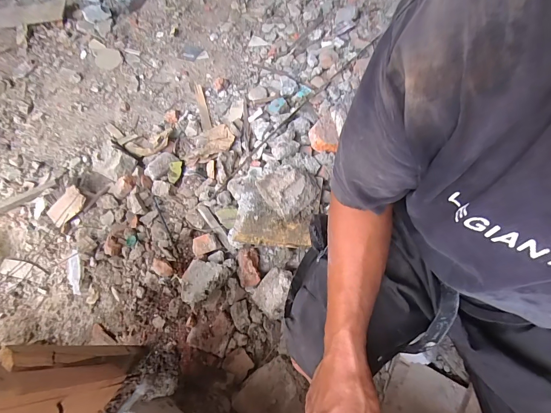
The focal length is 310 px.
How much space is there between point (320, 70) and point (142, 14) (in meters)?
0.814

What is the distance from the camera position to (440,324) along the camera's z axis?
435 millimetres

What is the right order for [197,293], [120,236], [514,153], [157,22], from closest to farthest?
[514,153] < [197,293] < [120,236] < [157,22]

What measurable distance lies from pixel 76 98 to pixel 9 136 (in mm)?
244

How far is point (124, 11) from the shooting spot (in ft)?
4.265

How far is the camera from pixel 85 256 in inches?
31.76

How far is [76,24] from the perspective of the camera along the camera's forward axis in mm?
1226

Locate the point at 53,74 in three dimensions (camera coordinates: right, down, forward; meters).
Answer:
(-0.817, -0.488, 1.137)

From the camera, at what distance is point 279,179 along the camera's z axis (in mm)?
782

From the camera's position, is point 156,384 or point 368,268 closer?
point 368,268

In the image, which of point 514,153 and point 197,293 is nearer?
point 514,153

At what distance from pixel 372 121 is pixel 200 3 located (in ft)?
4.518

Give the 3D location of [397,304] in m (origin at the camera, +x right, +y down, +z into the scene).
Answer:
(0.156, 0.124, 0.392)

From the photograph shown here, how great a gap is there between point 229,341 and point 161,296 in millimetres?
204

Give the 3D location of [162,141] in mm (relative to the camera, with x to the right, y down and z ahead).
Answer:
(-341, -194, 925)

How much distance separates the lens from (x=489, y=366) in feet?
1.358

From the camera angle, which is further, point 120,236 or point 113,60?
point 113,60

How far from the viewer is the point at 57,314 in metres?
0.805

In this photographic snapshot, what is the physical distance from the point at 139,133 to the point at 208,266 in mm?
552

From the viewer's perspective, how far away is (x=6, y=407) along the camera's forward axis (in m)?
0.350

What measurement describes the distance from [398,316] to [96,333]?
73.8 cm

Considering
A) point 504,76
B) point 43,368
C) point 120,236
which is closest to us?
point 504,76

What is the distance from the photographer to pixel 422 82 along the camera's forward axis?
191 millimetres
